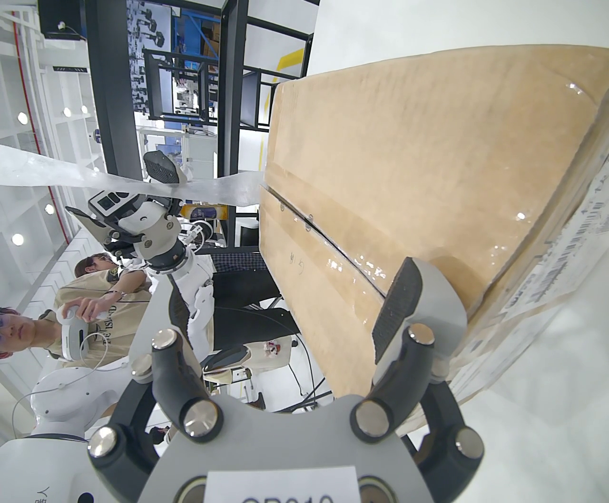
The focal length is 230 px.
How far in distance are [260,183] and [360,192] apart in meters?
0.222

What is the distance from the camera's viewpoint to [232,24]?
1.837 feet

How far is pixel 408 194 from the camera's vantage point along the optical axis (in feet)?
0.364

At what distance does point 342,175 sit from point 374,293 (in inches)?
3.20

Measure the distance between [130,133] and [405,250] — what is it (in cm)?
90.4

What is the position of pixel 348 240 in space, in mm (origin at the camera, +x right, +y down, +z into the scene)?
(34, -6, 156)

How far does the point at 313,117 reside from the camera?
0.190 m

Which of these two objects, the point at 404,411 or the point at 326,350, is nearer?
the point at 404,411

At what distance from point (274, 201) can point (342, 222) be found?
0.139 meters

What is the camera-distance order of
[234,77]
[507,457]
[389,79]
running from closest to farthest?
[389,79]
[507,457]
[234,77]

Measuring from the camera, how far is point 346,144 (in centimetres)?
15.2

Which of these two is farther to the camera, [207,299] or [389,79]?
[207,299]

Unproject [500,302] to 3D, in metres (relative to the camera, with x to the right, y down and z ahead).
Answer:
(0.078, 0.020, 0.085)

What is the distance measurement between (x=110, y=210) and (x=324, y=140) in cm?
27.9

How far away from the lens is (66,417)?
37.1 centimetres

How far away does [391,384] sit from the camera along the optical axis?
64 mm

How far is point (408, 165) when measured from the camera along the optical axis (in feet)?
0.362

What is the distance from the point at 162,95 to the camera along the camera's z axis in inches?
49.84

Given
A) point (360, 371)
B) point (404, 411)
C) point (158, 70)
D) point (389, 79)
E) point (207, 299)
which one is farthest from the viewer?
point (158, 70)

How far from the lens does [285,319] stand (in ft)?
3.291

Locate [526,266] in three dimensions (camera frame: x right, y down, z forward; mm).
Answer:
(83, 6, 77)

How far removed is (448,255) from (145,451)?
12.5cm

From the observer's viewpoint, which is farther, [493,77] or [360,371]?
[360,371]
